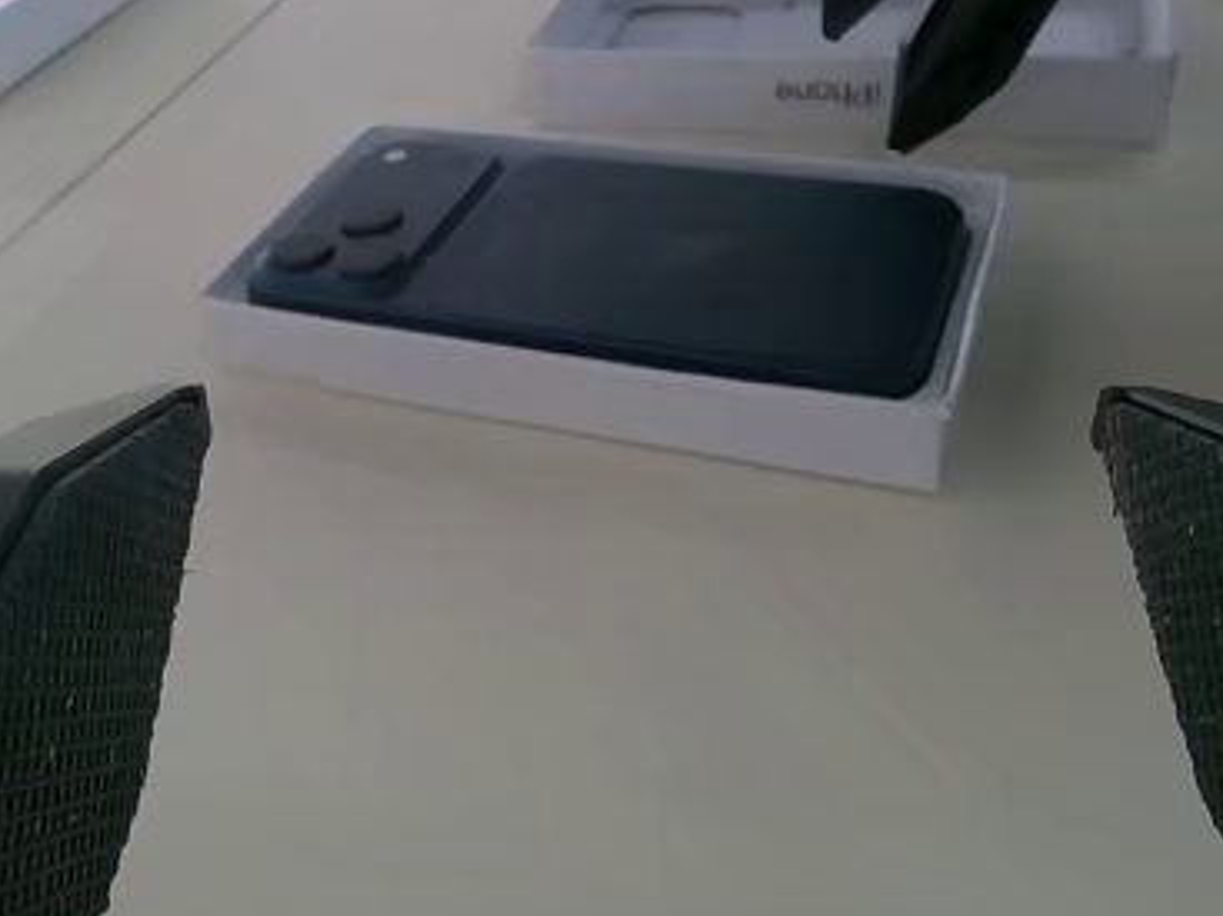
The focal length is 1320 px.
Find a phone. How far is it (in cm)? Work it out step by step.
Position in the image: (708, 241)
Endpoints: (294, 220), (953, 298)
Apparent size = √((953 - 294)² + (298 - 220)²) = 664 px
Physical size ≈ 15.7 cm
Distance from the camera = focal length × physical size / apparent size = 1320 × 15.7 / 664 = 31.2 cm
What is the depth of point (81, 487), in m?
0.078
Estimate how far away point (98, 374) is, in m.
0.322
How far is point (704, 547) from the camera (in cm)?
25.0
